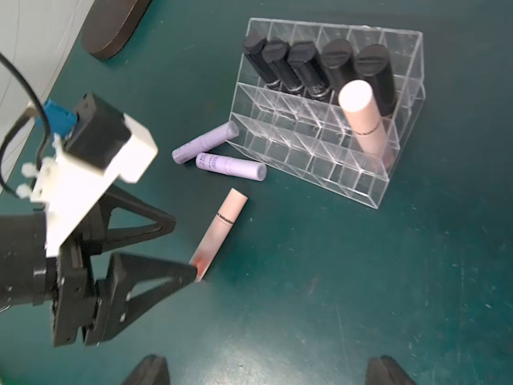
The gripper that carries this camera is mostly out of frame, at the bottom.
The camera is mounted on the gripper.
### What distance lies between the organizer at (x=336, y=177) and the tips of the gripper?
20.6cm

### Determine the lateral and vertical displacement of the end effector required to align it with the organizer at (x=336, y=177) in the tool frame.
right by 6.6cm; down by 2.2cm

